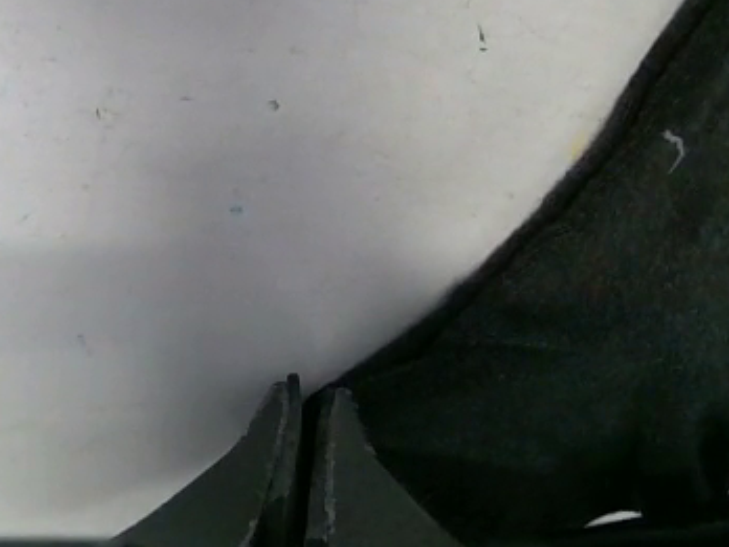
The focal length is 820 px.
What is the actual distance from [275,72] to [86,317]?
47mm

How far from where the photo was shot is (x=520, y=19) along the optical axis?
133mm

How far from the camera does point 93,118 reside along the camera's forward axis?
0.366 ft

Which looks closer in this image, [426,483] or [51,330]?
[51,330]

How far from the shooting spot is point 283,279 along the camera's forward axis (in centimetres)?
13.8

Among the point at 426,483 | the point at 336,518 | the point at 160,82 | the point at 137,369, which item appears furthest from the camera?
the point at 426,483

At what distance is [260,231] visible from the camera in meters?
0.131

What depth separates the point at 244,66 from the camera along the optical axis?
11.7 centimetres

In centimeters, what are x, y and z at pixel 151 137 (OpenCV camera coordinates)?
(-3.0, -1.9, 11.6)

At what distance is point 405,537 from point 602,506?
0.418 feet

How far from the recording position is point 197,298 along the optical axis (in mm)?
133

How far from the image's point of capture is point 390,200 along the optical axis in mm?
139

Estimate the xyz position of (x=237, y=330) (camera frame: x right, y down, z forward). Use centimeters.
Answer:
(-2.2, 1.0, 13.9)

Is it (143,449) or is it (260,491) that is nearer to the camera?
(260,491)

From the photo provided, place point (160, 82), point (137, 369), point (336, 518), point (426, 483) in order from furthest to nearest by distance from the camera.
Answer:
point (426, 483)
point (137, 369)
point (160, 82)
point (336, 518)

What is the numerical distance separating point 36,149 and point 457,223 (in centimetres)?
7.2

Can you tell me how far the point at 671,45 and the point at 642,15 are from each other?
0.010 metres

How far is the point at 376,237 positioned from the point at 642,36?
0.191 ft

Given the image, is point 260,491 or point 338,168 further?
point 338,168

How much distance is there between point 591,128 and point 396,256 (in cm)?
4.3

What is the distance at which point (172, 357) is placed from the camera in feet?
0.446

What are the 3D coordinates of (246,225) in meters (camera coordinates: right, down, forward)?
(-0.019, -0.008, 0.130)

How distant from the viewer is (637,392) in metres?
0.182
